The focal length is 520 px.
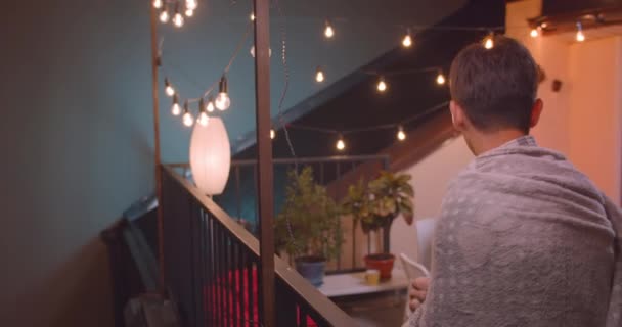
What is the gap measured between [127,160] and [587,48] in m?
4.65

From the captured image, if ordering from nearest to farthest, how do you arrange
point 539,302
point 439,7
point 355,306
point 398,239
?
point 539,302
point 355,306
point 398,239
point 439,7

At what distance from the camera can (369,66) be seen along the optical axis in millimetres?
5801

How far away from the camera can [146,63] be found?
4.94 meters

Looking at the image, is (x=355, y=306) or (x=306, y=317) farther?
(x=355, y=306)

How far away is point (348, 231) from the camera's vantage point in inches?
187

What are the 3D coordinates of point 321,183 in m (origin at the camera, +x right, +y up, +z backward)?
(0.09, -0.17, -4.59)

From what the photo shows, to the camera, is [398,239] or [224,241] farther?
[398,239]

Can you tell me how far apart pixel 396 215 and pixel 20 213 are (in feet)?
10.6

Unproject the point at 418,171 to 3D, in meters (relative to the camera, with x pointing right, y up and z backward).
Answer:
(1.03, -0.07, -5.00)

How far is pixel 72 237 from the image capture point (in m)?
4.78

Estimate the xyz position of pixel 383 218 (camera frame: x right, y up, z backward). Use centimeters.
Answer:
(57, -44, -418)

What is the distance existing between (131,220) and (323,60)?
2.49 meters

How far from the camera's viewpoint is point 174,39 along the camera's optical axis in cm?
497

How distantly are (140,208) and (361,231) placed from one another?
210 centimetres

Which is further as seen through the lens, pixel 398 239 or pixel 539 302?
pixel 398 239

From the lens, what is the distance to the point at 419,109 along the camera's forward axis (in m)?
6.31

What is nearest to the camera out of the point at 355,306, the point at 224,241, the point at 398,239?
the point at 224,241

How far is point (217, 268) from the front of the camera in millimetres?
2195

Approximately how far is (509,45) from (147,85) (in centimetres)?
445

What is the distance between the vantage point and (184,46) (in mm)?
5004

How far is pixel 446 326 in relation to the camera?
3.01ft

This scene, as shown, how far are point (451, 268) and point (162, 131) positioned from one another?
14.7 ft
